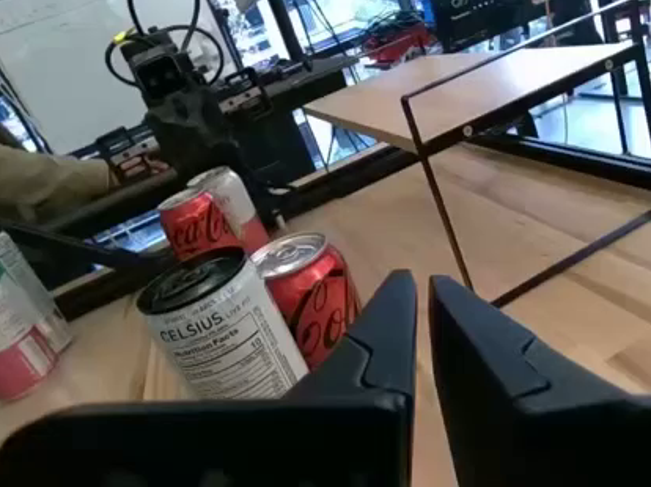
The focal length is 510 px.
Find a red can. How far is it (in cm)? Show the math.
Pixel: (194, 222)
Opposite edges: (168, 240), (222, 213)
Span in the image = sqrt((222 - 168)^2 + (240 - 213)^2) = 60 px
Real span: about 6.3 cm
Distance from the camera = focal length * real span / span in the image = 510 * 6.3 / 60 = 53.5 cm
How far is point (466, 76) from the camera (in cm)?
49.5
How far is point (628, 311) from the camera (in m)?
0.347
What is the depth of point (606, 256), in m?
0.411
